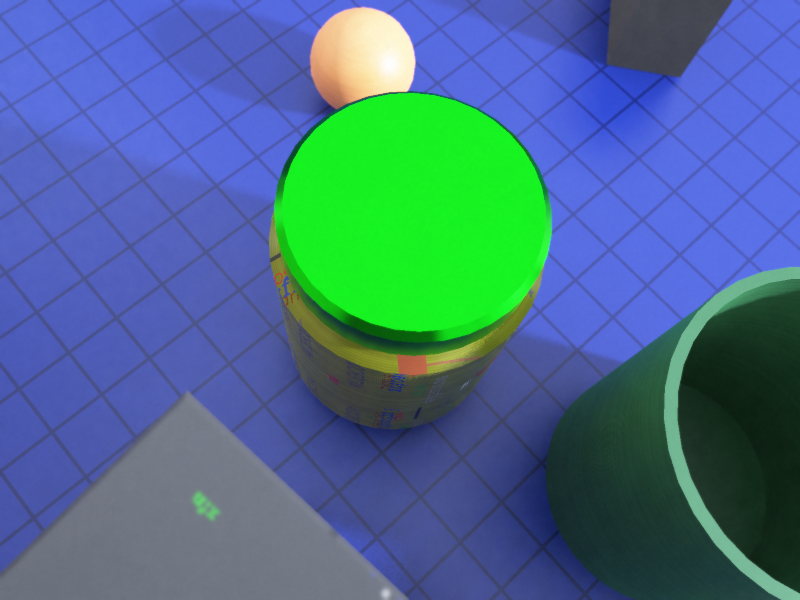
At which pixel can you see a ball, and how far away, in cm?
(361, 56), 26.7 cm

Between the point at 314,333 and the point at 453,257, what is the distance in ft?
0.130

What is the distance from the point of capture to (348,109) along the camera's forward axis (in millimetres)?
185

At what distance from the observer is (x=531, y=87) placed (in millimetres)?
313

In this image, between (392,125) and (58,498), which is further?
(58,498)

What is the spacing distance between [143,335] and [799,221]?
257 mm

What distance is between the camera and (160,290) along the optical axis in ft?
0.889

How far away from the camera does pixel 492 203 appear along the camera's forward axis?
179mm

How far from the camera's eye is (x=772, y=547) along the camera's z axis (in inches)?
9.47

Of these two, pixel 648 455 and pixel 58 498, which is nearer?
pixel 648 455

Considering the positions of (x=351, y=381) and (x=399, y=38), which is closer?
(x=351, y=381)

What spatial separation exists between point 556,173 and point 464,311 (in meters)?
0.149

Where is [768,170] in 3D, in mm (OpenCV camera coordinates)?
(151, -53, 307)

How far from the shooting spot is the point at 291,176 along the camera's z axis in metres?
0.177

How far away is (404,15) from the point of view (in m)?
0.320

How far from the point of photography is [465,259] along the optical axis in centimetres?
17.3

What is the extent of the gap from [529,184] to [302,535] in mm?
118

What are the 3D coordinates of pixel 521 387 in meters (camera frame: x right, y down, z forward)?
(0.043, 0.031, 0.268)
